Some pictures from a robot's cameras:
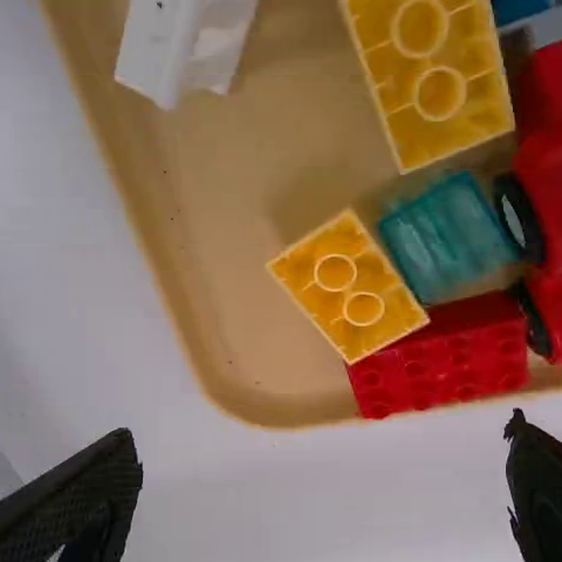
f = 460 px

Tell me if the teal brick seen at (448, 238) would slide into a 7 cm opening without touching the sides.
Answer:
yes
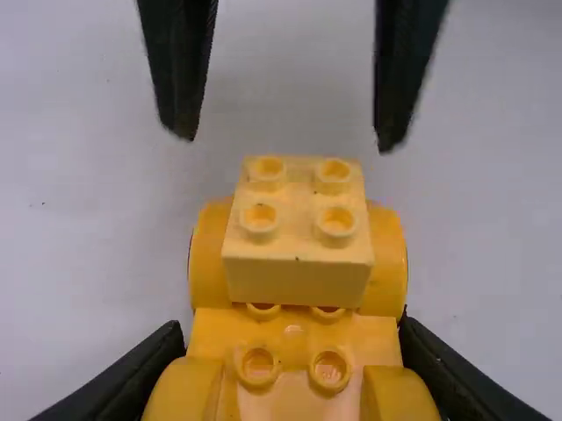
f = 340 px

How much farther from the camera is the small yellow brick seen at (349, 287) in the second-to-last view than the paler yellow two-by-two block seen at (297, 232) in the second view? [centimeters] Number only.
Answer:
7.1
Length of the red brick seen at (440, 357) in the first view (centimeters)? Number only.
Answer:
6.3
